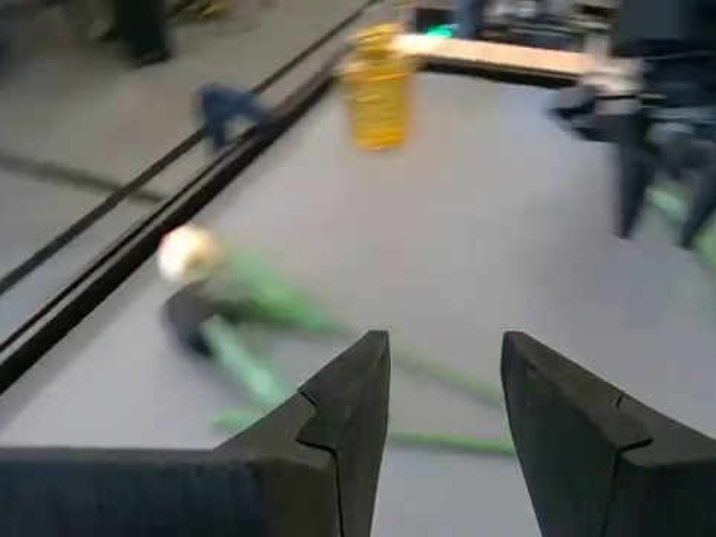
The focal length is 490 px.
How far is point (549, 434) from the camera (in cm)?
7.9
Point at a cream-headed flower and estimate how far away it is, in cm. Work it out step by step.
Location: (190, 249)
Opposite edges: (157, 255), (218, 255)
Span in pixels = 218 - 157 = 61 px
Real span ≈ 4.1 cm
Distance from the camera = focal length · real span / span in pixels = 490 · 4.1 / 61 = 32.9 cm
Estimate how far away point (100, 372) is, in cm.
29.9
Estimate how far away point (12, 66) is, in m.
2.882
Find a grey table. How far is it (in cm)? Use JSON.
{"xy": [525, 255], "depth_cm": 35.9}
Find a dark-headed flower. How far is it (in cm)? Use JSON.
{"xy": [194, 316], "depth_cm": 28.9}
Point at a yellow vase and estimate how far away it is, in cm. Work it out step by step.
Location: (379, 87)
Opposite edges: (347, 96), (413, 78)
Span in pixels = √((413 - 347)² + (96 - 78)²) = 68 px
Real span ≈ 6.3 cm
Distance from the camera = focal length · real span / span in pixels = 490 · 6.3 / 68 = 45.4 cm
